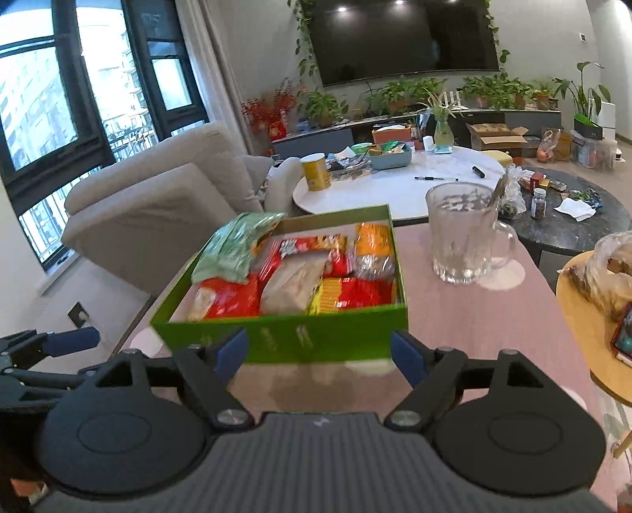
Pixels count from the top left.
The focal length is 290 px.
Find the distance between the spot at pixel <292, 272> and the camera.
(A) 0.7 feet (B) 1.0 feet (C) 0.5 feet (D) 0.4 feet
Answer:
(B) 1.0 feet
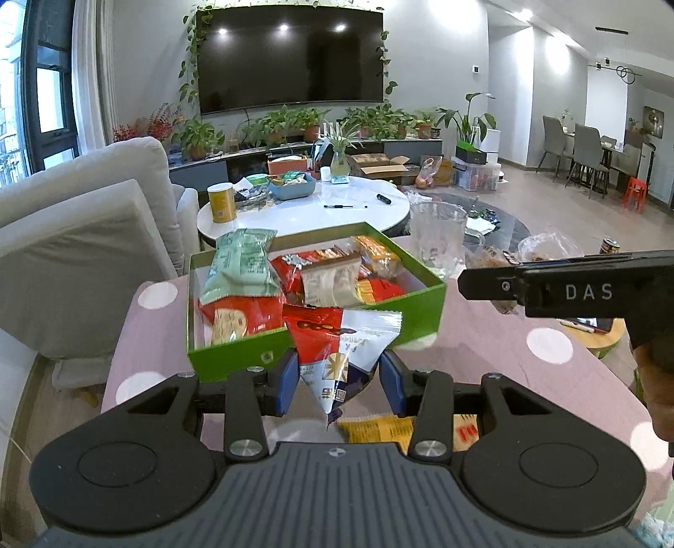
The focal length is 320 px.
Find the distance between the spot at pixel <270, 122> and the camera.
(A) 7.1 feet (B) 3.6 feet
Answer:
(A) 7.1 feet
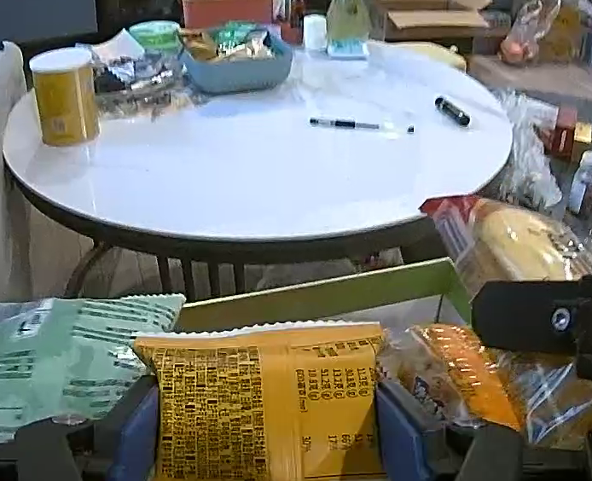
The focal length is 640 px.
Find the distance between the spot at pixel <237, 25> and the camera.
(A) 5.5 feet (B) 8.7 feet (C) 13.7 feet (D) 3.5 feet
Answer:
(D) 3.5 feet
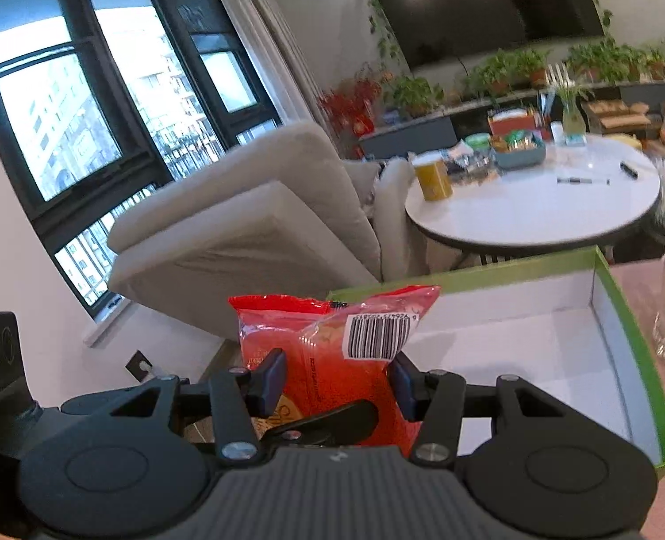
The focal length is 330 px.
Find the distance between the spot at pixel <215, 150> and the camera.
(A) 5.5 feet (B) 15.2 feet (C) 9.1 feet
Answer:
(A) 5.5 feet
